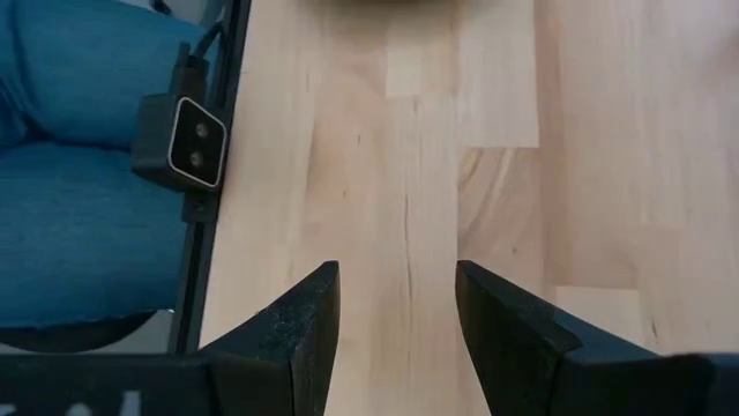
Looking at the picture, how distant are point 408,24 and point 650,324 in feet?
0.73

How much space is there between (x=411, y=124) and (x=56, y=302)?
1.285 feet

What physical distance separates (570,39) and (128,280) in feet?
1.43

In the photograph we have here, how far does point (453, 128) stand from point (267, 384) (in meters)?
0.20

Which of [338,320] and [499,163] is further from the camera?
[499,163]

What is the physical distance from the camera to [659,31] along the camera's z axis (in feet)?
0.73

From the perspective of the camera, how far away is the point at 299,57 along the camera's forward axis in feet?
0.83

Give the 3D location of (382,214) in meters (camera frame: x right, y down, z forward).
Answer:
(0.010, 0.002, 0.221)

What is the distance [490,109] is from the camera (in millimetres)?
226

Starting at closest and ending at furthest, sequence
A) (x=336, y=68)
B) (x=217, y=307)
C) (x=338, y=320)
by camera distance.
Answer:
(x=338, y=320), (x=217, y=307), (x=336, y=68)

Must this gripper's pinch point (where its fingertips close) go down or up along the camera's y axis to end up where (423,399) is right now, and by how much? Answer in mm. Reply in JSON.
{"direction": "down", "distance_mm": 80}

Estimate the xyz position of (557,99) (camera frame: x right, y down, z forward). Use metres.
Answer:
(0.114, -0.066, 0.221)

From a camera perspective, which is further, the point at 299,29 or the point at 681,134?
the point at 299,29

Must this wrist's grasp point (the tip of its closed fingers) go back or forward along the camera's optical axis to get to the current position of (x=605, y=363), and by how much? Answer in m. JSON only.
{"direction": "back", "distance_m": 0.059}

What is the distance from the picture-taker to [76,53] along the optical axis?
0.38 m

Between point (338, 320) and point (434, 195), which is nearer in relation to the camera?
point (338, 320)

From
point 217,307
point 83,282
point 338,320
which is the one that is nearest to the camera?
point 338,320

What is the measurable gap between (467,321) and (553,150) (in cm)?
15.7

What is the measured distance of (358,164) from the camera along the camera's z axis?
230 mm

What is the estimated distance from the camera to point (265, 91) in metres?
0.25

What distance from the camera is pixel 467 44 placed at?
9.38 inches

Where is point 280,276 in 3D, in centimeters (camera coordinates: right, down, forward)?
(-5.1, 3.9, 22.1)

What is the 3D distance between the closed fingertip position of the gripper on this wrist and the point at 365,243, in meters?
0.11

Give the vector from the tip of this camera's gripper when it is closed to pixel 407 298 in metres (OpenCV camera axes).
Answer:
(0.012, 0.030, 0.098)

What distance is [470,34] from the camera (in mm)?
240

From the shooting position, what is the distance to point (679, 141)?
20.6 cm

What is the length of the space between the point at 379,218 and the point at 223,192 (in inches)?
4.02
